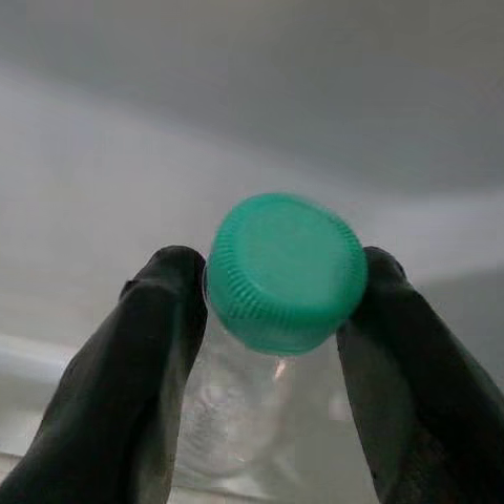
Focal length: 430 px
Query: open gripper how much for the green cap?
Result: About 2.9 centimetres, judging by the image.
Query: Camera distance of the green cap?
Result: Approximately 7.8 centimetres.
